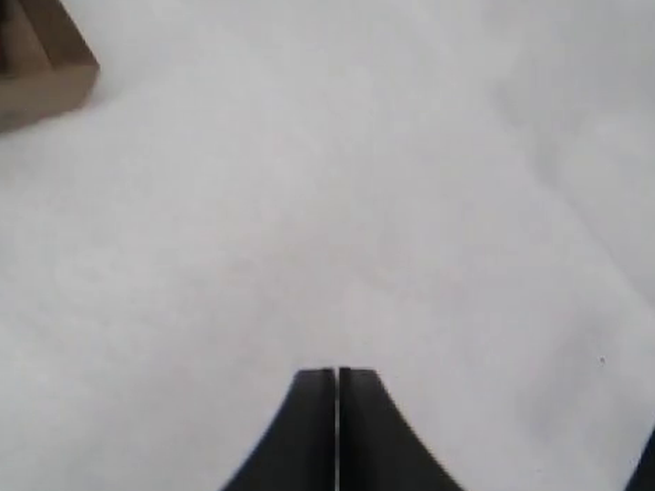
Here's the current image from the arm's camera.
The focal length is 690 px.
The depth of the surface at 654,332 is 0.528 m.
The depth of the surface at 629,373 is 0.508 m.
Measured in 3D, the distance from the surface at 453,240 to the surface at 270,336 is 0.147 m.
